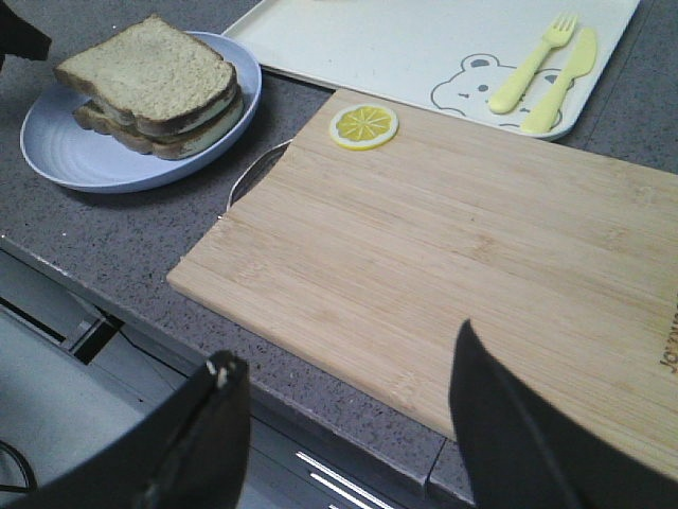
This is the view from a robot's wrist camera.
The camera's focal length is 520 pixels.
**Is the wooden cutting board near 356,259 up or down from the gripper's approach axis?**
down

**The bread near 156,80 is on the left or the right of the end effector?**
left

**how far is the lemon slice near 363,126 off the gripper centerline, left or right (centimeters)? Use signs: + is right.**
+1.8

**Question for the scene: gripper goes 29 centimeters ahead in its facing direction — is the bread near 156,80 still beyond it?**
yep

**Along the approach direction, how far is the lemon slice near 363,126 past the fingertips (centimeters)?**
34.7

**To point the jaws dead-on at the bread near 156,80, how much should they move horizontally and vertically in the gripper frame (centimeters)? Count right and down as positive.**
-16.2, -4.3

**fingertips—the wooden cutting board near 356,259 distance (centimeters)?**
24.3

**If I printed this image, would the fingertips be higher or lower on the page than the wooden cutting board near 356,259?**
lower

